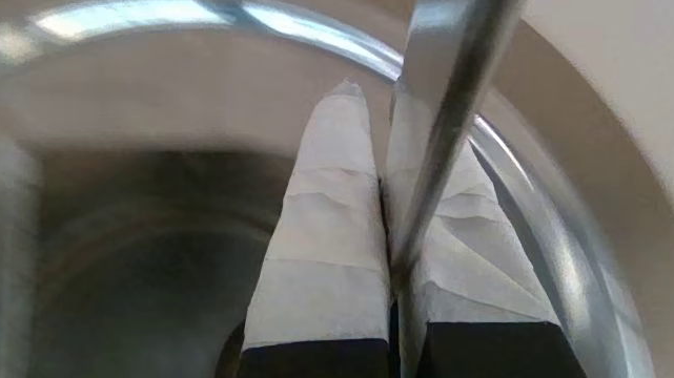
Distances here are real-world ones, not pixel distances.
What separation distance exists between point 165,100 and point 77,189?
0.036m

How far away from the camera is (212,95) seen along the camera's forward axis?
20.3cm

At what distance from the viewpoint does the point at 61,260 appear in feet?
0.607

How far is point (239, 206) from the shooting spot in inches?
7.74

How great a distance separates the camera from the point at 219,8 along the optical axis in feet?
0.688

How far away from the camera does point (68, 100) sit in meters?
0.195

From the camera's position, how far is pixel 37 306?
0.184 m

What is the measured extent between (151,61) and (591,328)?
15.3 cm

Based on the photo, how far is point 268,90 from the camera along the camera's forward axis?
0.679 ft

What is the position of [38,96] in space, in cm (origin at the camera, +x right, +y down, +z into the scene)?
(-8.6, -2.7, 19.3)

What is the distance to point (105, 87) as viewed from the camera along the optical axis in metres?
0.198

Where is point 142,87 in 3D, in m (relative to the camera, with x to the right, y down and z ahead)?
(-0.058, -0.030, 0.200)

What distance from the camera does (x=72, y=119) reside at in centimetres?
19.3

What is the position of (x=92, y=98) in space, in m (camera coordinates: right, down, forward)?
(-0.072, -0.027, 0.196)
